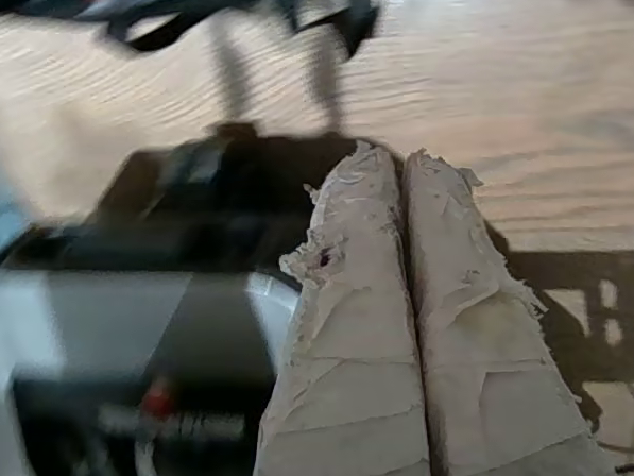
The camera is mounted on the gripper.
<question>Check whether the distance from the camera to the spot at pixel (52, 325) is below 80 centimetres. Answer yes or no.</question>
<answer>Yes</answer>
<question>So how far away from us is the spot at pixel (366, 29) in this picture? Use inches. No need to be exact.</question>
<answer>24 inches</answer>
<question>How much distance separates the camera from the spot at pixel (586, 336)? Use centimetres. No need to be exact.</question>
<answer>74 centimetres</answer>
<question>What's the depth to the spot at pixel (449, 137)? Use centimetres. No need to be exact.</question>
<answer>65 centimetres</answer>
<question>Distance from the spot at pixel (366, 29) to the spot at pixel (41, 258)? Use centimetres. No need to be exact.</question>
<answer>33 centimetres</answer>
